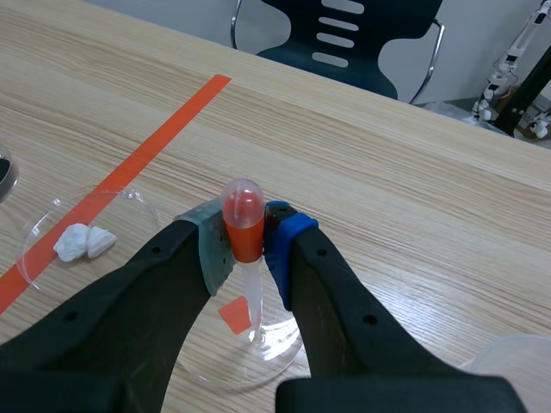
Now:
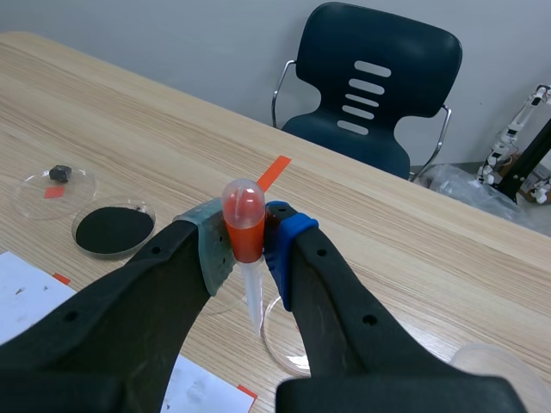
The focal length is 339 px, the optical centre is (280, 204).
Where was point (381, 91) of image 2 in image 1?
[361, 10]
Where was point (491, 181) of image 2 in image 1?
[487, 116]
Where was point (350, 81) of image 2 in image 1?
[323, 1]
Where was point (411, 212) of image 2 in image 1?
[397, 137]
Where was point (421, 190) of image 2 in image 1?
[411, 110]
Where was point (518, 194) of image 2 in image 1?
[516, 130]
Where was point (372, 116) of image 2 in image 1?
[352, 44]
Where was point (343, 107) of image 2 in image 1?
[318, 36]
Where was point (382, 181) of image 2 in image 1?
[357, 100]
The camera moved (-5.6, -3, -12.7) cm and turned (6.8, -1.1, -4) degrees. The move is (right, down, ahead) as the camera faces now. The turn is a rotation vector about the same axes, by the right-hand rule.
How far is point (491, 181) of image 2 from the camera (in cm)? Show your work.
In image 1: (487, 116)
Lens distortion: small
With the camera's turn undone = (487, 116) rotated by (-6.8, 1.1, 4) degrees = (496, 172)
Parallax in y = 172 - 181 = -9 px, too small to triangulate
Estimated depth ≈ 160.9 cm
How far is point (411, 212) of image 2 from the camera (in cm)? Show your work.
In image 1: (397, 137)
Lens distortion: small
With the camera's turn undone = (397, 137) rotated by (-6.8, 1.1, 4) degrees = (406, 186)
Parallax in y = 186 - 212 = -26 px
Pixels from centre = 186 - 204 = -18 px
Depth = (focal length × move down - pixels from centre × move ahead) / parallax = (339 × (-3) - (-18) × (-12.7)) / (-26) = (-1017 - 228.6) / (-26) = -1245.6 / (-26) = 47.9 cm
